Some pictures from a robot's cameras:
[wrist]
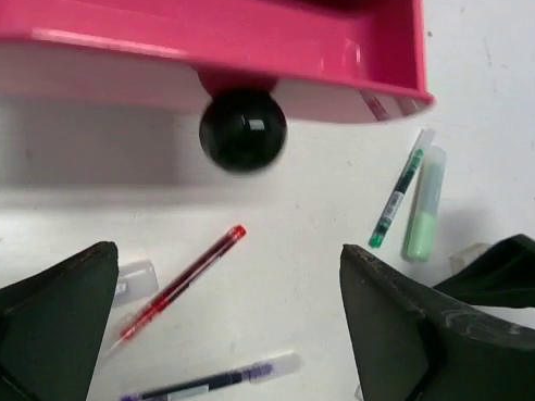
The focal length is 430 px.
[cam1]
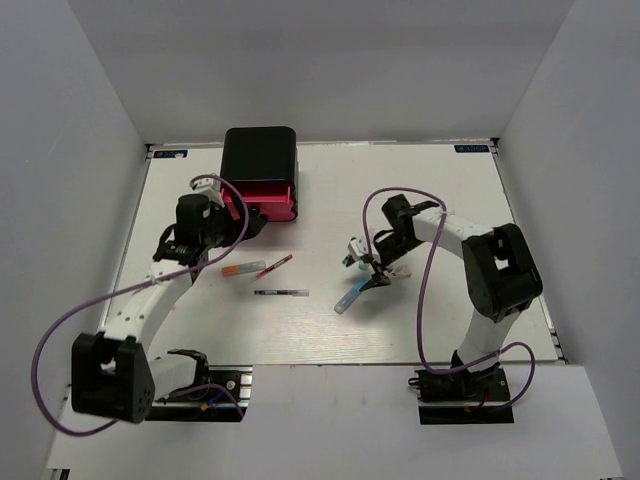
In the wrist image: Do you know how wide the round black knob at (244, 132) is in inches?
1.2 inches
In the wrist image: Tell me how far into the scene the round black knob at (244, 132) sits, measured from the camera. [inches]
5.5 inches
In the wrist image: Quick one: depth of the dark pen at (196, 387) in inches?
11.6 inches
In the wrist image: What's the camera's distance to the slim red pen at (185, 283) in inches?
11.7 inches
